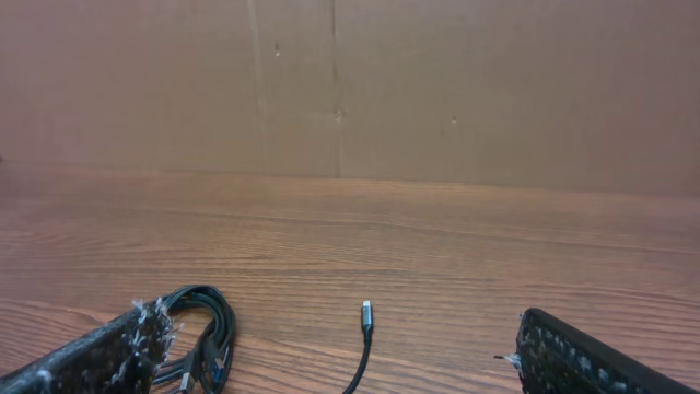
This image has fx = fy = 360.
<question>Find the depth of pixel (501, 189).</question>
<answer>0.585 metres</answer>
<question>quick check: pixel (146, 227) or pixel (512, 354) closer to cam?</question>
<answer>pixel (512, 354)</answer>
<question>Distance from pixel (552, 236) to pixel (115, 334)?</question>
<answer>0.494 metres</answer>
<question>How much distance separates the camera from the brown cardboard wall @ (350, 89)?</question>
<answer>0.590 metres</answer>
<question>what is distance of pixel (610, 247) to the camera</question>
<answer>0.427 metres</answer>
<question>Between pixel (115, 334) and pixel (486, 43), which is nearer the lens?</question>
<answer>pixel (115, 334)</answer>
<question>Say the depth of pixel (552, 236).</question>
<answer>0.454 metres</answer>
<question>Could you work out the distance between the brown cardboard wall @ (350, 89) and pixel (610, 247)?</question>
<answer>0.428 metres</answer>
